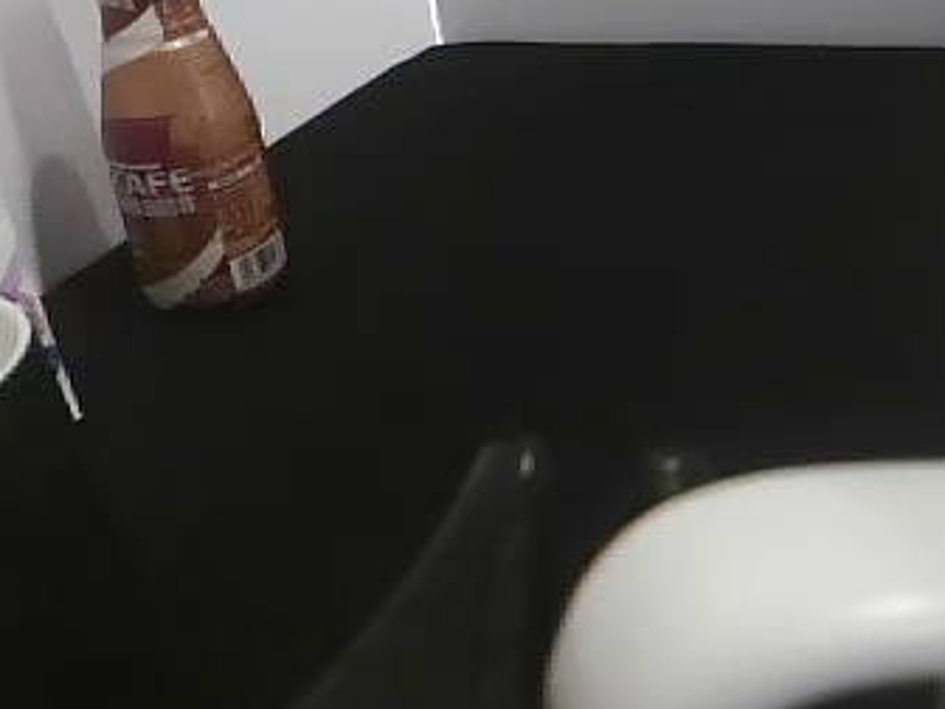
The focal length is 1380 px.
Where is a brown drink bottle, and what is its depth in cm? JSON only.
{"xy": [181, 125], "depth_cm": 50.3}
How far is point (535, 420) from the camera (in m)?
0.43
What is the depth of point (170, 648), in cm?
35.4
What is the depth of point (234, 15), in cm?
65.8
